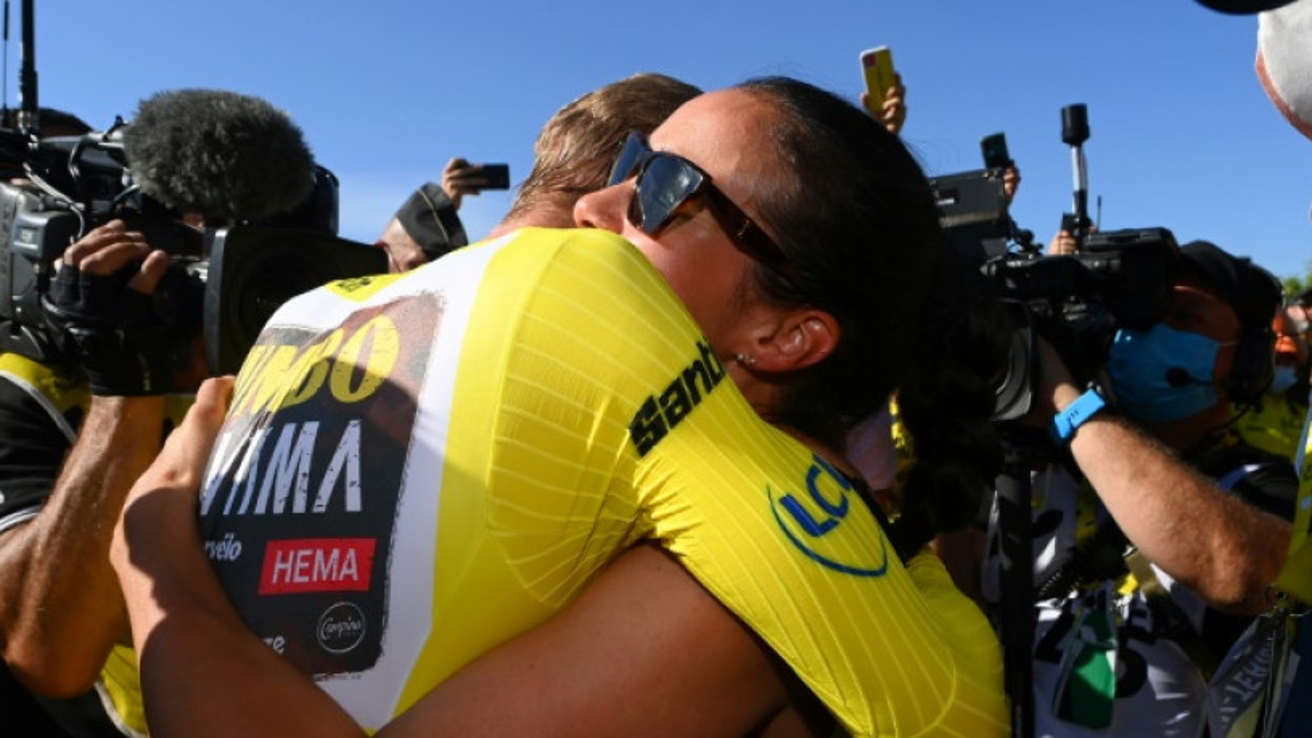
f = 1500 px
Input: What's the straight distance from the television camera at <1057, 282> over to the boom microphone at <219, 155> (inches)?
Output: 43.9 inches.
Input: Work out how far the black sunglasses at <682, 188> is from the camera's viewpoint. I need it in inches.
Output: 44.2 inches.
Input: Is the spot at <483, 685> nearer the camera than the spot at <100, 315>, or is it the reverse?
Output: The spot at <483, 685>.
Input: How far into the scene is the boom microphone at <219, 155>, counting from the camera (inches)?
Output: 69.8 inches.
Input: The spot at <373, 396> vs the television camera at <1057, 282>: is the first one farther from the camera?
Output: No.
